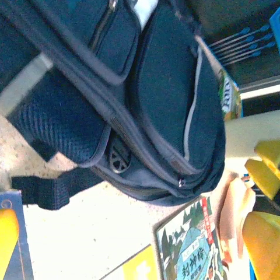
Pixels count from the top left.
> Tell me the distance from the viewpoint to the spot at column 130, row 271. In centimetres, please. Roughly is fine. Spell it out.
twenty-seven centimetres
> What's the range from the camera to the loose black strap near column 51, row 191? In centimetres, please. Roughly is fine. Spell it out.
seventeen centimetres
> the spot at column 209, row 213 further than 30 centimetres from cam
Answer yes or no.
yes
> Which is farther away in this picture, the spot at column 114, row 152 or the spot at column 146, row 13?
the spot at column 146, row 13
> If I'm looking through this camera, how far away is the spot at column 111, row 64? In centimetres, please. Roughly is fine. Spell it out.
nineteen centimetres
